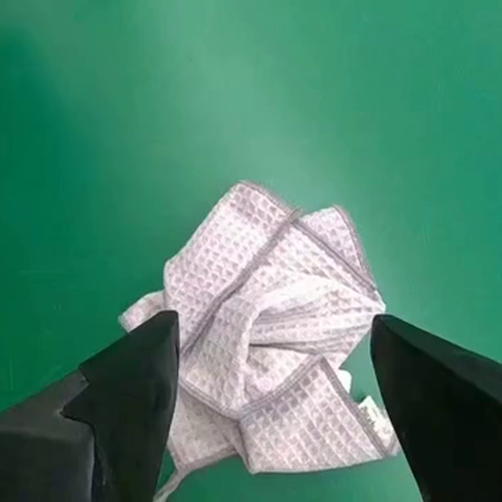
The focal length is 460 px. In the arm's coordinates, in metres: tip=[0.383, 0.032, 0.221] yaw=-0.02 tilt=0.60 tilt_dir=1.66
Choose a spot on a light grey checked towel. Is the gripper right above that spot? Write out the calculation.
Light grey checked towel: at (272, 293)
Spot straight below the gripper: (274, 352)
Offset right in the picture ≈ -0.001 m
Offset up in the picture ≈ 0.034 m
Picture right, in the arm's axes = (cos(yaw), sin(yaw)) = (cos(-0.02), sin(-0.02)) = (1.000, -0.020)
Picture up, in the arm's axes = (-sin(yaw), cos(yaw)) = (0.020, 1.000)
Move = offset right × picture right + offset up × picture up = -0.001 × (1.000, -0.020) + 0.034 × (0.020, 1.000) = (0.000, 0.034) m
Target = tip + move = (0.383, 0.032) + (0.000, 0.034) = (0.383, 0.066) m
Distance to move = √(0.000² + 0.034²) = 0.034 m
Lined up (within 0.02 m)? 0.034 ≥ 0.02, so no
